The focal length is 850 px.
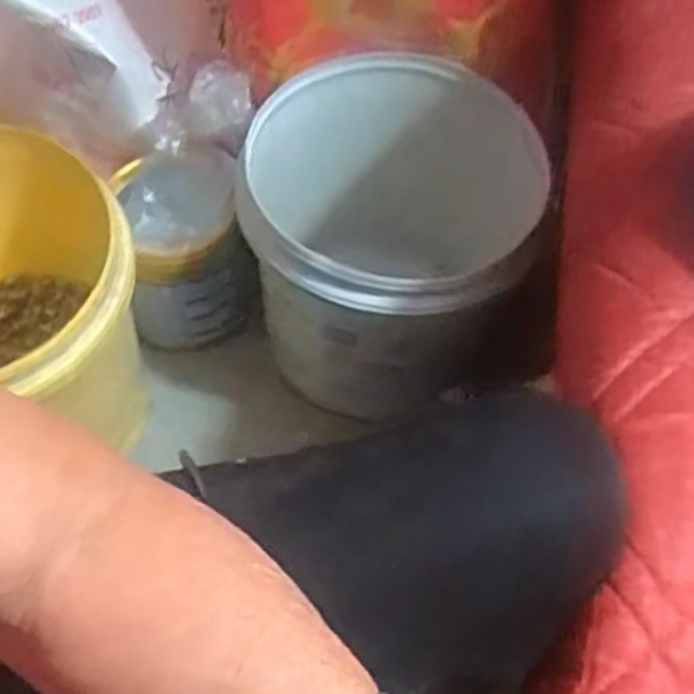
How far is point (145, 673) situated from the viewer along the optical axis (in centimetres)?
27.8

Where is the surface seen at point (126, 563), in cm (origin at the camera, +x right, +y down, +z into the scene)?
(-7.4, 7.3, 29.1)

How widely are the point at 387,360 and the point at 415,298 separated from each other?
4.78 inches

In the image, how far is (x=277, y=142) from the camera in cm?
91.4

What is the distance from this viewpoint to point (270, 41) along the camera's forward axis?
1078mm

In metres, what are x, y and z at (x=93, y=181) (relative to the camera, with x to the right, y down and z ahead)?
(-0.221, -0.145, 0.750)

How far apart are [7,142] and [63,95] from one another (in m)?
0.231

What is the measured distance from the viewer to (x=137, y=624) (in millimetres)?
282

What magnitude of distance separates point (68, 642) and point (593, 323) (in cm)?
30.1

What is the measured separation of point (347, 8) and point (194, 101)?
0.194 meters

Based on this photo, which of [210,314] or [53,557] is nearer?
[53,557]

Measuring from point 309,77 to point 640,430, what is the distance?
53.4 centimetres

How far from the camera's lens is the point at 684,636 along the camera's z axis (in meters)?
0.357

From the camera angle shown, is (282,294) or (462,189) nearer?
(282,294)

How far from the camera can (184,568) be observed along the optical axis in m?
0.295

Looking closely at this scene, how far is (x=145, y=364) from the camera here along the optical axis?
3.026 feet

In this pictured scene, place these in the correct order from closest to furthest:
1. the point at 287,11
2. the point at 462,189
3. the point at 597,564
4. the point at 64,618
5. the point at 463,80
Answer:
the point at 64,618
the point at 597,564
the point at 463,80
the point at 462,189
the point at 287,11

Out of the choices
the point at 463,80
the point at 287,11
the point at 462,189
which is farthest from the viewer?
the point at 287,11

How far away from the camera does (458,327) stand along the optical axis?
2.290ft

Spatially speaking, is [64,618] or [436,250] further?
[436,250]

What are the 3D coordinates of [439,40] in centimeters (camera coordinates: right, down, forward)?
(9.4, -31.2, 86.7)

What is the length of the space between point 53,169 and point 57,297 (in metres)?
0.197

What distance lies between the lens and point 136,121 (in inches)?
35.70
